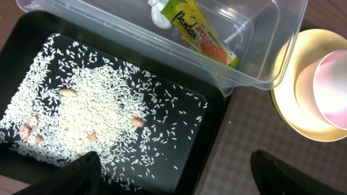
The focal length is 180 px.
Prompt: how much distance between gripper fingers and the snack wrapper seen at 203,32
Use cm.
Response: 20.1 cm

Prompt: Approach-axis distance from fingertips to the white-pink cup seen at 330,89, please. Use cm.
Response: 18.3 cm

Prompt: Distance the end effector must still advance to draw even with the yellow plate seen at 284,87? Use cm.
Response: 19.8 cm

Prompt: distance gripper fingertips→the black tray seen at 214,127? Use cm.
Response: 16.7 cm

